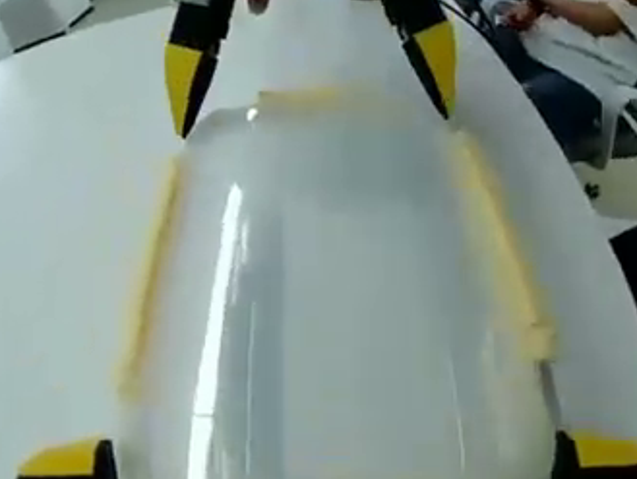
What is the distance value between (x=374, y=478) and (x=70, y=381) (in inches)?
6.99

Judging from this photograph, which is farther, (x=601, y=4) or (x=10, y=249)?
(x=601, y=4)

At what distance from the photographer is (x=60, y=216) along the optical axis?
0.287 metres

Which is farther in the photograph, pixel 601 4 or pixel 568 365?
pixel 601 4

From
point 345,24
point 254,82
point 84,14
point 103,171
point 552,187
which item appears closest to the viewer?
point 552,187

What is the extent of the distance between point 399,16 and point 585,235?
0.190m

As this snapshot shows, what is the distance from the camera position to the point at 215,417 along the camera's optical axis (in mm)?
179

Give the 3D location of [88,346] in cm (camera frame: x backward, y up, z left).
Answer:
(-21.3, -6.3, 14.0)

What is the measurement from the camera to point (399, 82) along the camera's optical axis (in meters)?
0.360

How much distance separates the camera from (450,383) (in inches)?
7.10

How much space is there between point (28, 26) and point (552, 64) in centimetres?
419.5

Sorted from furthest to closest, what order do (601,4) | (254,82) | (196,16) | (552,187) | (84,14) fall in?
(84,14), (601,4), (254,82), (552,187), (196,16)

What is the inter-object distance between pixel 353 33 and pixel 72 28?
3987 mm

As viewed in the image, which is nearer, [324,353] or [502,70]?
[324,353]

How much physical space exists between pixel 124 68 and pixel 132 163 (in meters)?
0.225

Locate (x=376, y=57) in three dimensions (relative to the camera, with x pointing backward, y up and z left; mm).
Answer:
(-395, 191, -60)

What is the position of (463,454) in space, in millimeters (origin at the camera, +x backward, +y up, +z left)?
(-158, -97, -65)

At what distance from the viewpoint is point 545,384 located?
0.592 feet

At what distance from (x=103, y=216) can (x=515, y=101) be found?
374 mm

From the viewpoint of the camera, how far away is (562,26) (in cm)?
82.7

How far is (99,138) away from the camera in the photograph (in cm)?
35.1

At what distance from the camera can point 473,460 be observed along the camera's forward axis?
15.6 cm

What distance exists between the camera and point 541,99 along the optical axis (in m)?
0.827
